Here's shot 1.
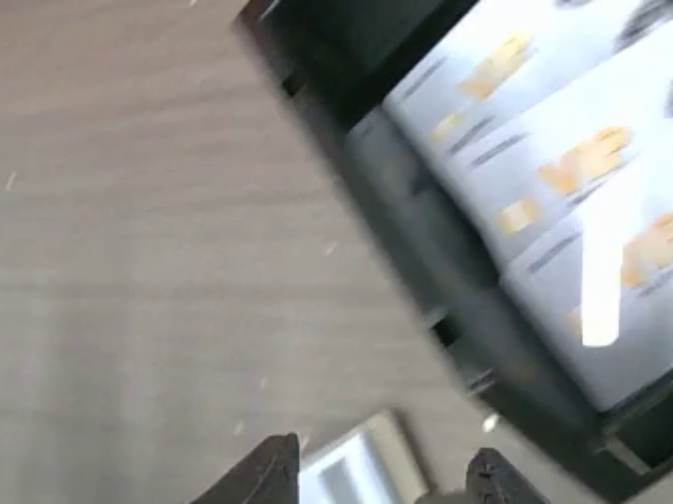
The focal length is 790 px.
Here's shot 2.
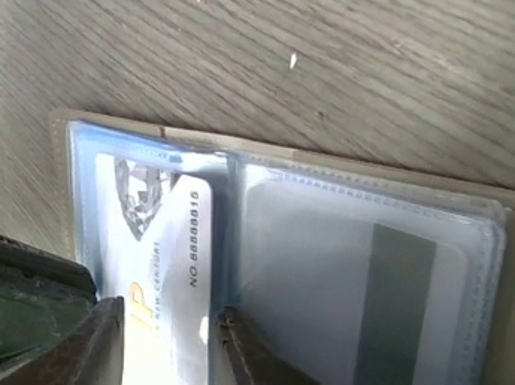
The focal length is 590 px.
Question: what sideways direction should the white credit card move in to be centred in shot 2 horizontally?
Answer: right

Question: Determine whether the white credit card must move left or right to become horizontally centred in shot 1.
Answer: left

